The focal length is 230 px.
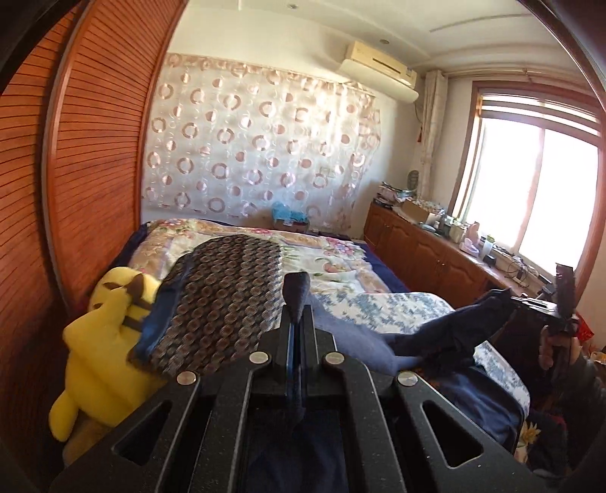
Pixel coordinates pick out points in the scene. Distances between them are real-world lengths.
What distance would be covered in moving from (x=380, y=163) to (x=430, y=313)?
208.9 centimetres

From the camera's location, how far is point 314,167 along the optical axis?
2.07 metres

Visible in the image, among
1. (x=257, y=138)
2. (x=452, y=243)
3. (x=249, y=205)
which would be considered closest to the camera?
(x=452, y=243)

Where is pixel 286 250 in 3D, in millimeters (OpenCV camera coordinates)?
(-58, -25, 1317)

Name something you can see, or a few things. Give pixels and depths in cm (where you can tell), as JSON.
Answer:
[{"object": "navy T-shirt", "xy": [447, 338]}, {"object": "patterned pillow", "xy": [224, 296], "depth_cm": 30.9}, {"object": "cluttered wooden cabinet", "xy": [436, 258], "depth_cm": 155.6}, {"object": "yellow plush toy", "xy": [102, 341]}]

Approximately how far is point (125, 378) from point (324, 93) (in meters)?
2.31

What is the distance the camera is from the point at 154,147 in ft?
5.28

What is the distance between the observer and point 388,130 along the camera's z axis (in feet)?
6.81

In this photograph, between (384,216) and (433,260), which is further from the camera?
(384,216)

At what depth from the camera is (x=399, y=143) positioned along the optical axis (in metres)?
2.17

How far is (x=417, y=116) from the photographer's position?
2050 millimetres

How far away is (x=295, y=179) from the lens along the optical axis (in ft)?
6.83

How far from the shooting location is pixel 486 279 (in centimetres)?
113.3

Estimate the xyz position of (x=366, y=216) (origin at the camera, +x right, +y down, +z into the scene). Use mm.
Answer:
(759, -421, 2444)

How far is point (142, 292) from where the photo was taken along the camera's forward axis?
43.6 cm

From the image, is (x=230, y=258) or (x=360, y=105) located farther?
(x=360, y=105)

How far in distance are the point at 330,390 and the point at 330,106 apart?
2.28 m

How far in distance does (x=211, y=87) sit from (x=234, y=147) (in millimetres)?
610
